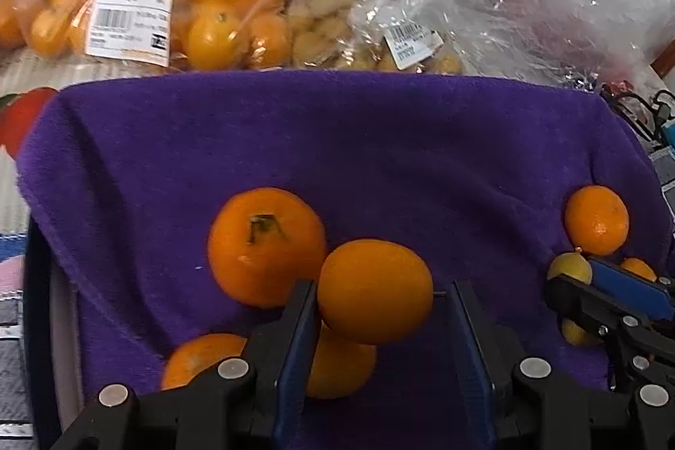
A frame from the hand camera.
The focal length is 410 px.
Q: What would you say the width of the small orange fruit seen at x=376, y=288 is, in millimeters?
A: 31 millimeters.
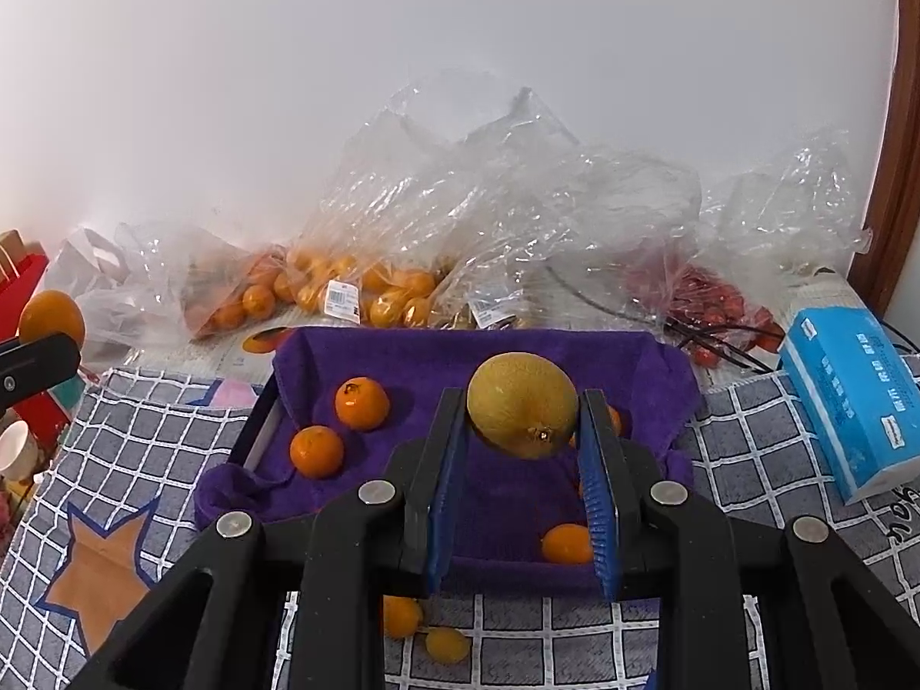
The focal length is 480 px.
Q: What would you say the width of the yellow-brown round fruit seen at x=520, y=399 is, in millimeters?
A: 27 millimeters.
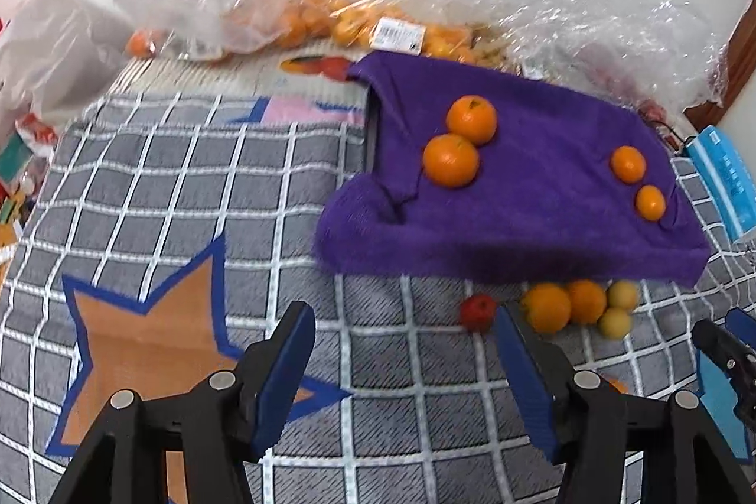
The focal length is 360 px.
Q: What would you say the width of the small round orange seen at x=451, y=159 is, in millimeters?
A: 42 millimeters.
